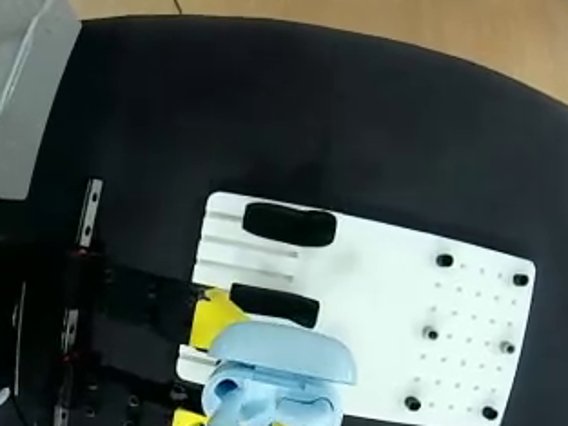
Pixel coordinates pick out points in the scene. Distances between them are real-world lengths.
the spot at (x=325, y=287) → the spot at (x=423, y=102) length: 0.192 m
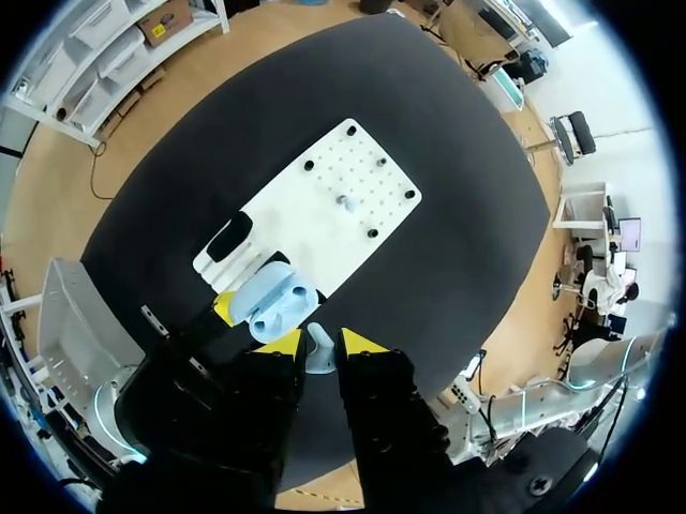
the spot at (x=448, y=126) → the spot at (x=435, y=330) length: 0.358 m
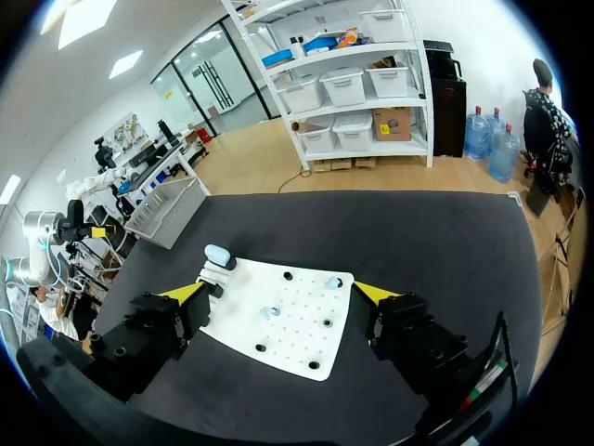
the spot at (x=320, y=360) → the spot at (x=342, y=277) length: 0.123 m
